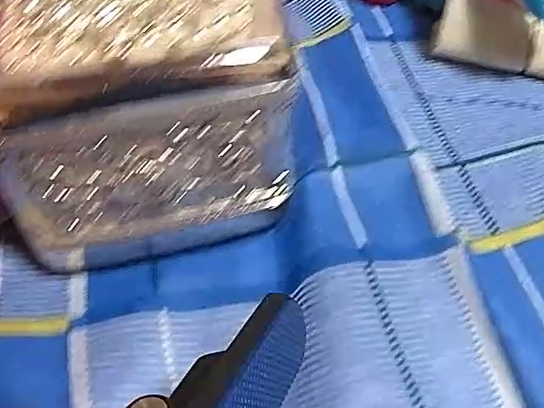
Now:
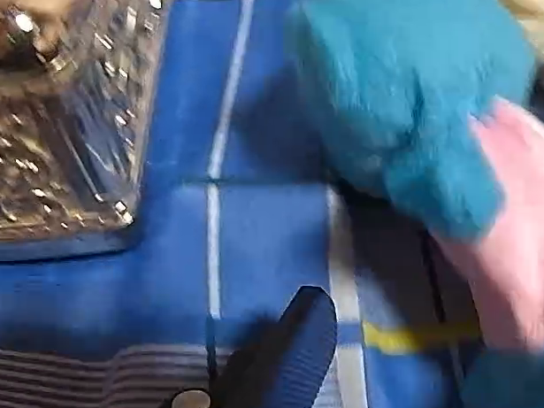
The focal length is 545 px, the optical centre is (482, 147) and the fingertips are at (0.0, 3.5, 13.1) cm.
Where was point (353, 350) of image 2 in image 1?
[456, 251]
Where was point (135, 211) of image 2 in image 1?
[290, 191]
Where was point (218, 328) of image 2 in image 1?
[368, 253]
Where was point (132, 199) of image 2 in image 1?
[291, 181]
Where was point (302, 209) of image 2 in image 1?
[397, 174]
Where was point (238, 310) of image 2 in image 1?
[375, 240]
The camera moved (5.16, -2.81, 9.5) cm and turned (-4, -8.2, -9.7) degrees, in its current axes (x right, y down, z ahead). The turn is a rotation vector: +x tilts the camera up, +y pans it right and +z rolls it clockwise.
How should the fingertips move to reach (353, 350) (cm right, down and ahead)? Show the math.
In image 1: (456, 251)
Lens distortion: significant, but it mostly cancels in the depth
Corrected for the turn = (456, 251) rotated by (4, 8.2, 9.7) degrees = (520, 213)
Shift in x = 520 - 353 = 167 px
Pixels from centre = 520 - 482 = 38 px
Depth = (focal length * move right - pixels from centre * move ahead) / shift = (545 * 5.16 - 38 * 9.5) / 167 = (2812.2 - 361) / 167 = 2451.2 / 167 = 14.7 cm
Right of the camera ≈ -3.7 cm
Down from the camera ≈ 5.9 cm
Offset = (right, down, depth) - fingertips = (-3.7, 5.9, 14.7) - (0.0, 3.5, 13.1) = (-3.7, 2.4, 1.6) cm
Between the fingers? no
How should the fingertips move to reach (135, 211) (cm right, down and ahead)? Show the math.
In image 1: (290, 191)
Lens distortion: too large to triangulate
Estimated depth ≈ 13.5 cm
Right of the camera ≈ -10.1 cm
Down from the camera ≈ 1.9 cm
Offset = (right, down, depth) - fingertips = (-10.1, 1.9, 13.5) - (0.0, 3.5, 13.1) = (-10.1, -1.6, 0.4) cm
Between the fingers? no
